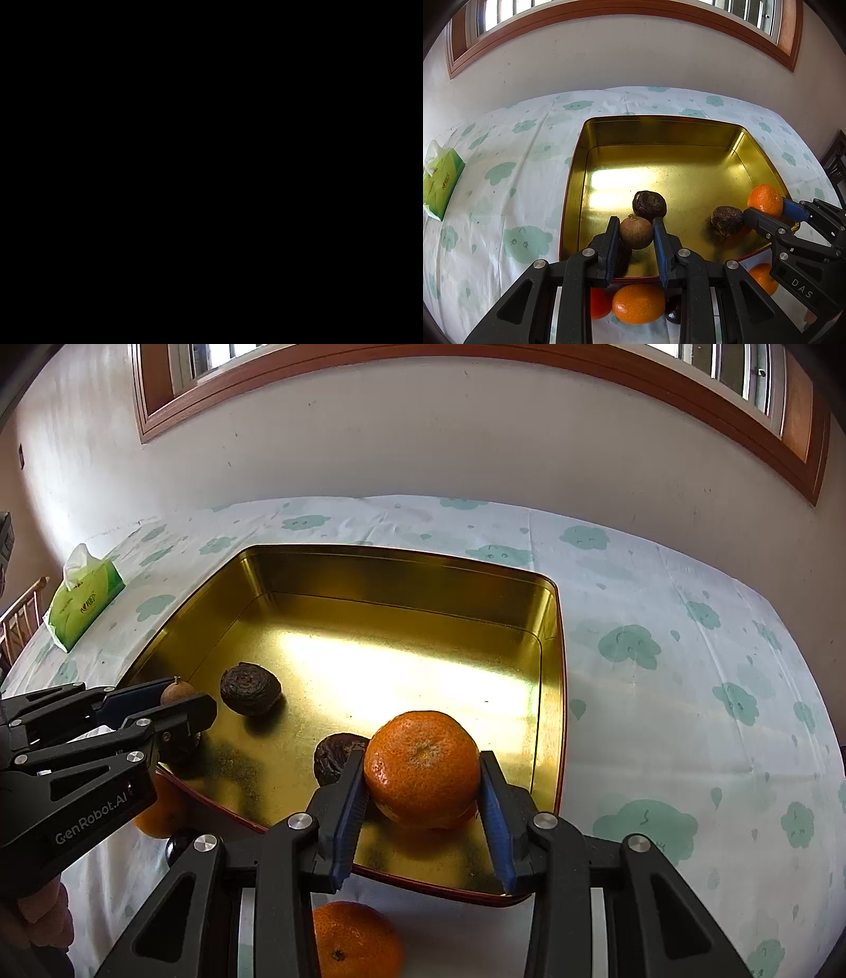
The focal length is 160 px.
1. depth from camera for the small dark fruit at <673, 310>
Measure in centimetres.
9
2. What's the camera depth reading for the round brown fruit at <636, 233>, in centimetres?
10
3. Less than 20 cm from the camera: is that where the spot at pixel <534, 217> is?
yep
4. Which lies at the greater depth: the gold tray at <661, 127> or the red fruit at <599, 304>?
gold tray
